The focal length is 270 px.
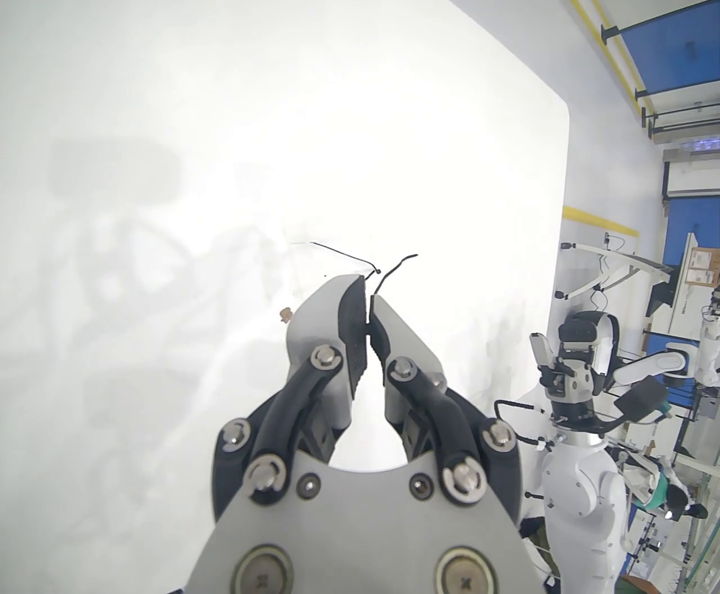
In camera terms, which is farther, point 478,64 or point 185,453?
point 478,64

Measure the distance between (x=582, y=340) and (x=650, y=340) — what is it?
5211mm

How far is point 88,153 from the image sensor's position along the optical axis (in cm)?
15.5

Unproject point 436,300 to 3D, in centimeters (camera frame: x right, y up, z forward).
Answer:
(9.3, -0.4, 35.8)

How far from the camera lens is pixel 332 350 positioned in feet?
0.284

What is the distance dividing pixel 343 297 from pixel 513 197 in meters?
0.434

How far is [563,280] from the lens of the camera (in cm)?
227.6

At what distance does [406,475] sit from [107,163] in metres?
0.239

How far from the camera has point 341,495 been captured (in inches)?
2.24

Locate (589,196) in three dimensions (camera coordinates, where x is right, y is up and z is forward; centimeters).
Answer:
(208.3, 94.6, 241.4)

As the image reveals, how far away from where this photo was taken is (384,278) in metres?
0.300

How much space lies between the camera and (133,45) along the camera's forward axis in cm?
15.7

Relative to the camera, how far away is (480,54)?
1.090 ft

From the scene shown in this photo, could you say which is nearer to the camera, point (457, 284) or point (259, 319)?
point (259, 319)

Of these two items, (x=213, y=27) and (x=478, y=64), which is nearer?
(x=213, y=27)

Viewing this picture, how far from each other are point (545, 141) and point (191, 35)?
1.743 feet

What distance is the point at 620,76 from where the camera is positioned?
2500 mm

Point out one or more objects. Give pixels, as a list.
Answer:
- thin black plastic zip tie [400, 262]
